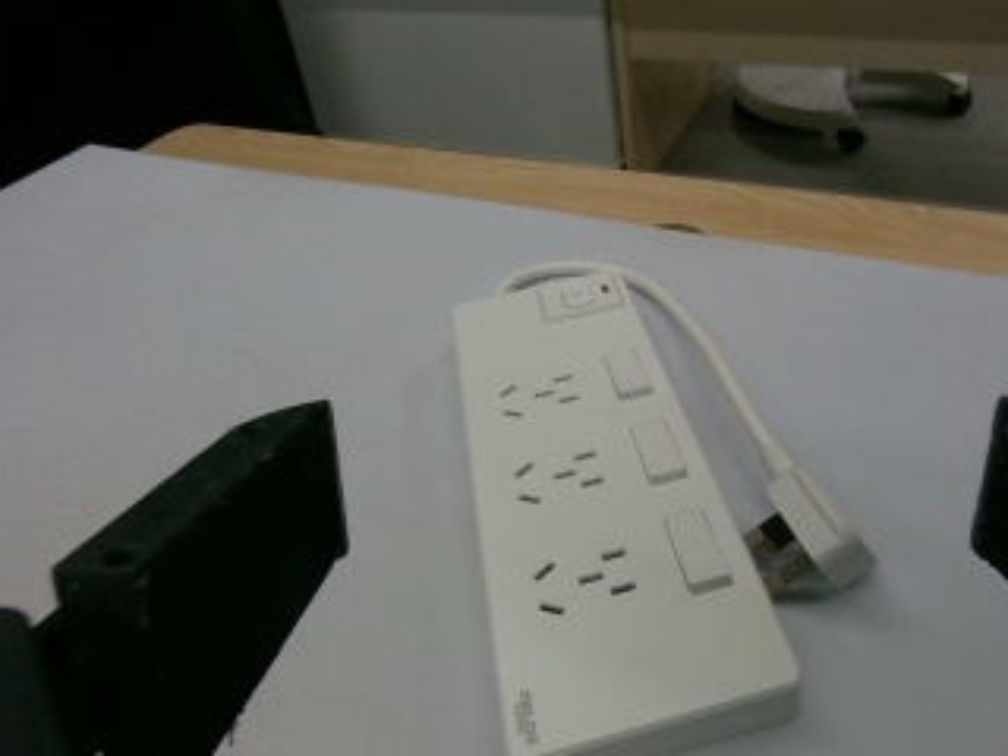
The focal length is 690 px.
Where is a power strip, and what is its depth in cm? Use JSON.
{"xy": [647, 666], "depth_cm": 19.7}
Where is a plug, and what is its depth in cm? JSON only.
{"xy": [804, 543], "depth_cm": 21.4}
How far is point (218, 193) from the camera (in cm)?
51.3
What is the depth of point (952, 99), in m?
1.749
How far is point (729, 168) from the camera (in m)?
1.705
